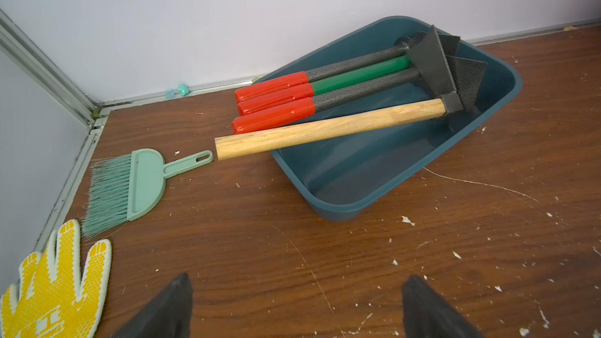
Per the wrist feed, pointing the jaws at the yellow glove needs a move down.
The gap from the gripper tips to the handle at (x=234, y=146) is around 19.1 cm.
Right now, the teal brush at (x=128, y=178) is 37.9 cm from the gripper tips.
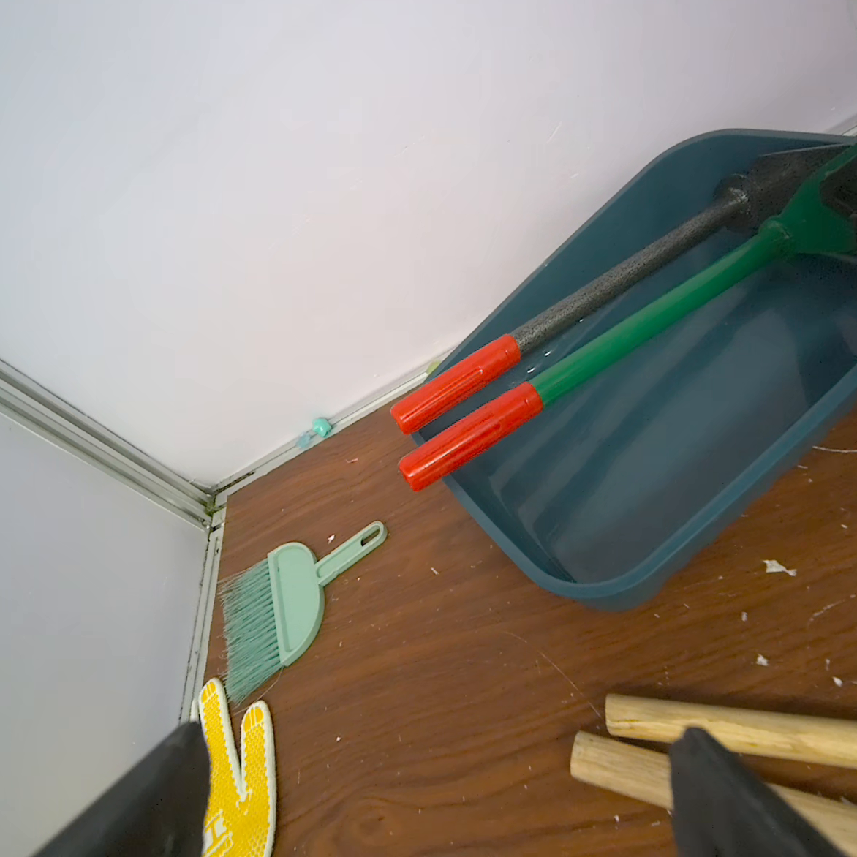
Per the wrist feed, pointing the jaws at the green shaft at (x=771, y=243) needs a move up.
The gap from the gripper tips to the handle at (x=356, y=548) is around 37.0 cm.
Right now, the mint green plastic hand brush is 40.9 cm from the gripper tips.
